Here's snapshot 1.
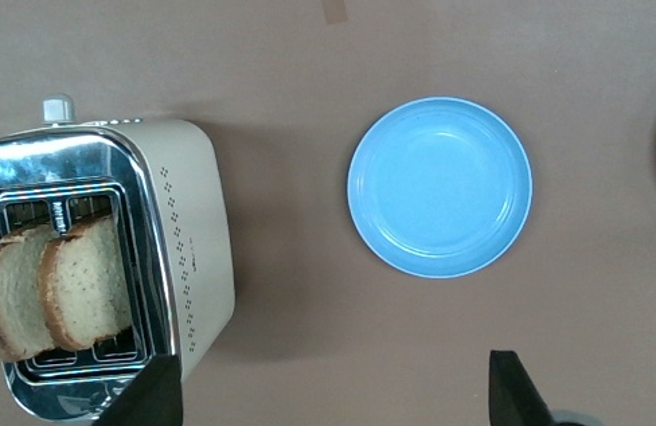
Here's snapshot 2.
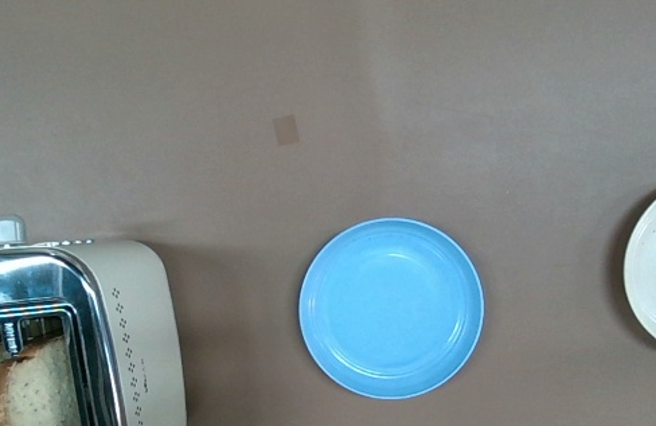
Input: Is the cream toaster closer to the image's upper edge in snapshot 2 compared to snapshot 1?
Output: No
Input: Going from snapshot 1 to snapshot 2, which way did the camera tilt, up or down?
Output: Up
